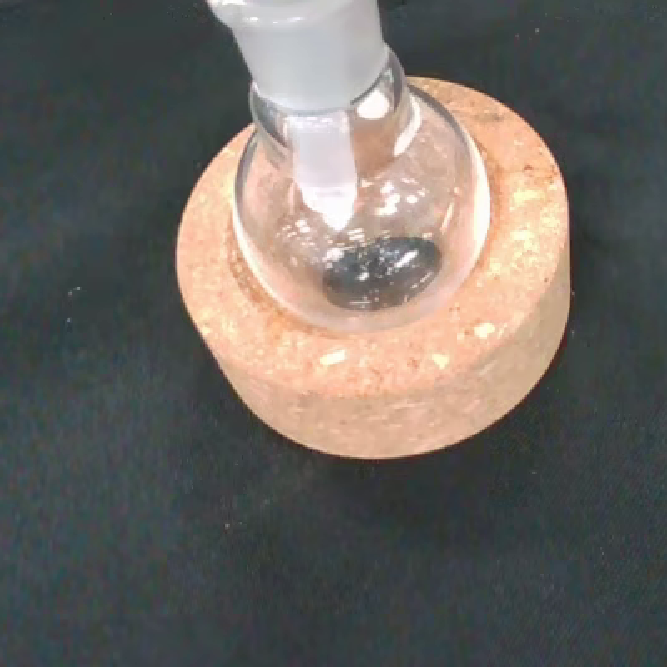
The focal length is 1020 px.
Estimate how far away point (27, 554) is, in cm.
20.3
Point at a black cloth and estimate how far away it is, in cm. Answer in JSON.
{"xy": [67, 492], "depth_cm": 21.0}
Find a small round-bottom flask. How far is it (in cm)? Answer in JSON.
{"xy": [364, 200], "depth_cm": 17.9}
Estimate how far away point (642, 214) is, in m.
0.23
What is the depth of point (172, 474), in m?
0.21
